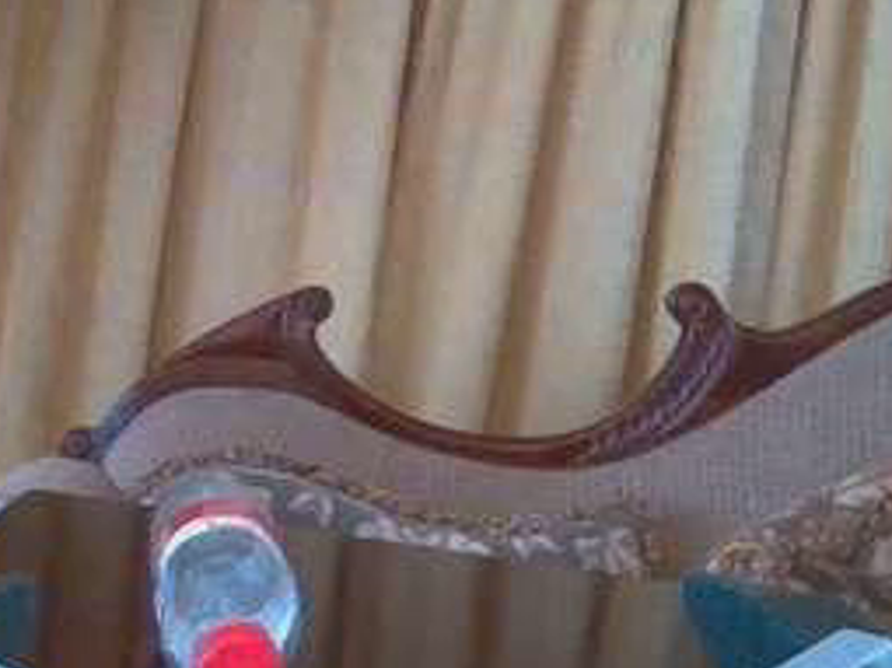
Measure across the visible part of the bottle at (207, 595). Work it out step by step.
Real size ≈ 6.3 cm
Edges: (154, 600), (297, 587)
Apparent size = √((297 − 154)² + (600 − 587)²) = 144 px
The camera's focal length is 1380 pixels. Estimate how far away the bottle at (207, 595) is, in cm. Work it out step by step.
Distance from the camera = focal length × real size / apparent size = 1380 × 6.3 / 144 = 60.4 cm
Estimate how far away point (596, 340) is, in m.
2.518
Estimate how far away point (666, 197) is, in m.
2.511
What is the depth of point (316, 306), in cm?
203.5
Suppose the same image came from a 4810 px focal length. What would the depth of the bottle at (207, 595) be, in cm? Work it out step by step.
Distance from the camera = focal length × real size / apparent size = 4810 × 6.3 / 144 = 210.4 cm
